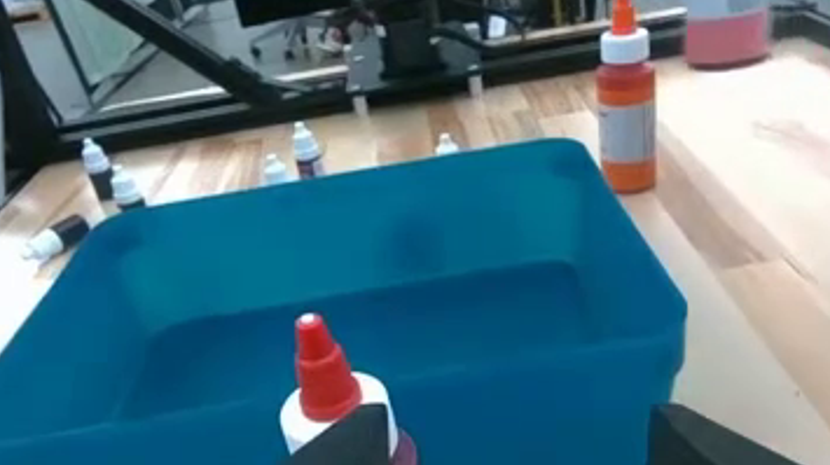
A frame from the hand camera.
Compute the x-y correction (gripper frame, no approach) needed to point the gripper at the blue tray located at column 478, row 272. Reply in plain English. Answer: The alignment correction needed for the blue tray located at column 478, row 272 in the tool frame is 9 mm to the right and 78 mm down.
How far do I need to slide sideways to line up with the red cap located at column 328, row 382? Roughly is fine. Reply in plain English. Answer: The horizontal offset in the image from the tool tip to the red cap located at column 328, row 382 is 35 mm to the left.
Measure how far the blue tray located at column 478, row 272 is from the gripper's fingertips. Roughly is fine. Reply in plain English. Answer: The distance separating the blue tray located at column 478, row 272 from the fingertips is 316 mm.
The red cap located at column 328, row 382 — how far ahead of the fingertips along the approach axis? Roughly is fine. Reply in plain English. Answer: Projected onto the approach axis, the distance from the fingertips to the red cap located at column 328, row 382 comes to 54 mm.
